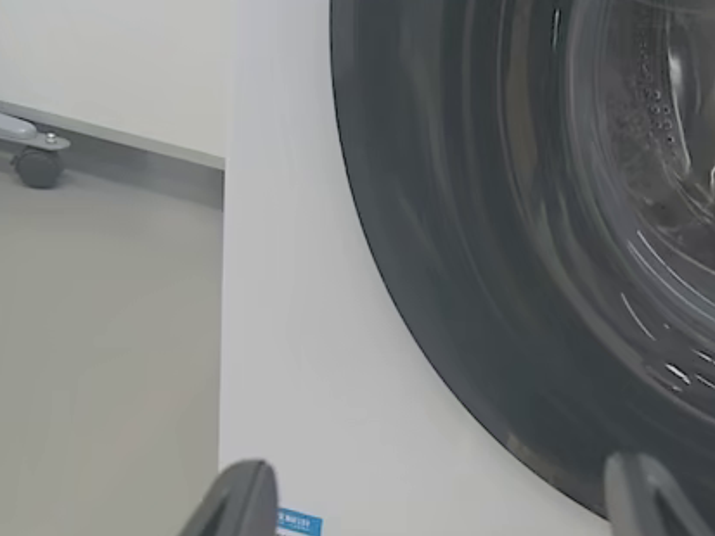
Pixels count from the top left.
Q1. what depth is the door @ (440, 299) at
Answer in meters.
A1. about 0.344 m

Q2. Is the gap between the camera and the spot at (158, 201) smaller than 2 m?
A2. yes

